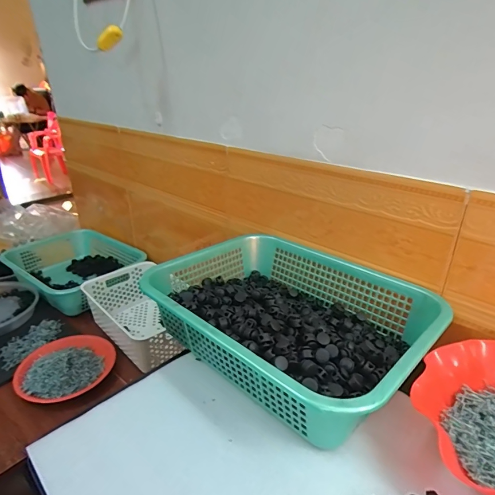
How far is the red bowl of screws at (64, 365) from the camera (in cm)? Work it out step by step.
Endpoints: (13, 389), (115, 349)
True size ≈ 23.9 cm
Size in pixels = √((115 - 13)² + (389 - 349)²) = 110 px
Focal length ≈ 360 px
Depth = focal length · true size / size in pixels = 360 · 23.9 / 110 = 78.2 cm
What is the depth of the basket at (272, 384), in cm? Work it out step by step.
Endpoints: (175, 258), (376, 410)
True size ≈ 38.1 cm
Size in pixels = √((376 - 175)² + (410 - 258)²) = 252 px
Depth = focal length · true size / size in pixels = 360 · 38.1 / 252 = 54.4 cm
